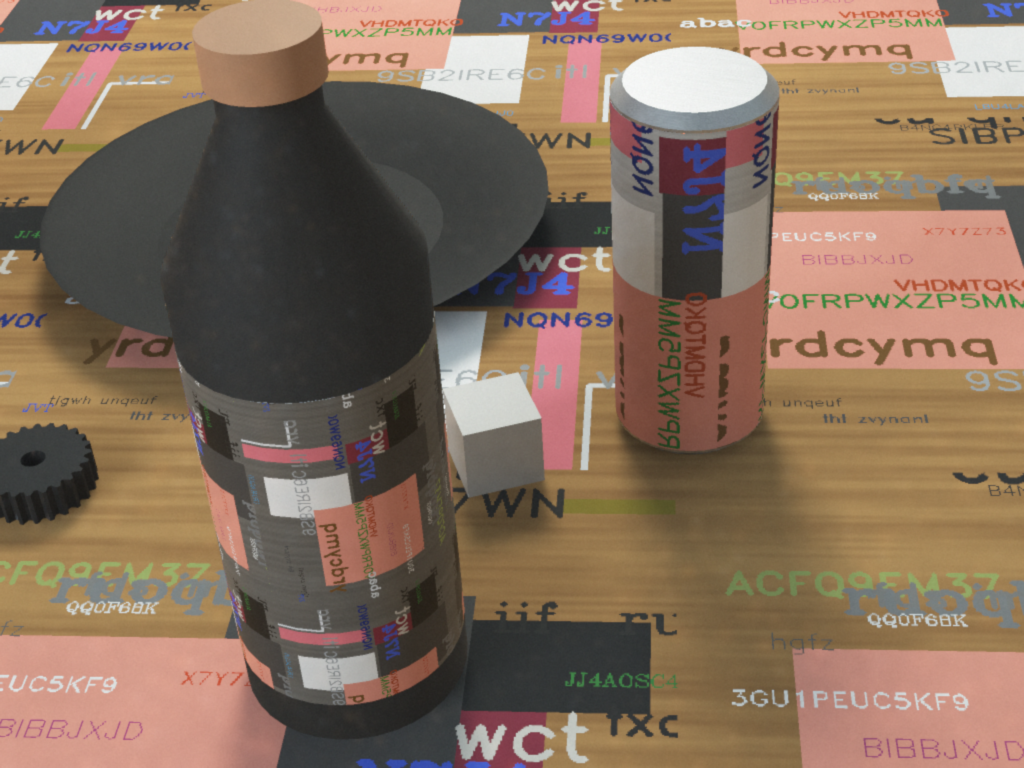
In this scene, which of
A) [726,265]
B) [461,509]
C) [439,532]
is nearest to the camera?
[439,532]

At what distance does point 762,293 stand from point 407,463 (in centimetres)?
16.5

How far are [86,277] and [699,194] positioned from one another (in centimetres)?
27.5

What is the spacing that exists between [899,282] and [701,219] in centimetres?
17.1

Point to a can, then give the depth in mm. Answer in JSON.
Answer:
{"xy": [692, 245], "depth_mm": 508}

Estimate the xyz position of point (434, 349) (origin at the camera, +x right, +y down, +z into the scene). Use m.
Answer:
(-0.020, -0.009, 0.421)

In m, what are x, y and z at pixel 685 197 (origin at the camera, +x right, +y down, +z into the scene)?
(0.054, -0.058, 0.498)

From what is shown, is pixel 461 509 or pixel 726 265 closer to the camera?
pixel 726 265

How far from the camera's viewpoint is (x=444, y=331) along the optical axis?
24.93 inches

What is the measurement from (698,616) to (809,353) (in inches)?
5.76

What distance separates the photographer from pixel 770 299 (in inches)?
25.14

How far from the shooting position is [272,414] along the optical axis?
39.7 centimetres

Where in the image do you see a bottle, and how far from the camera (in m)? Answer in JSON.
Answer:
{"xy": [314, 391], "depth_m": 0.394}

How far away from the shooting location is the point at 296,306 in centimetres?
38.1

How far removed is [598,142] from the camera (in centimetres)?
74.9

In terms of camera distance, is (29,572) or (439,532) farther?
(29,572)

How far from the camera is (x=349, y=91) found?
2.504ft

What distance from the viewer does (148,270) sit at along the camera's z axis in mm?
668

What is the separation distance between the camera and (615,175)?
514mm
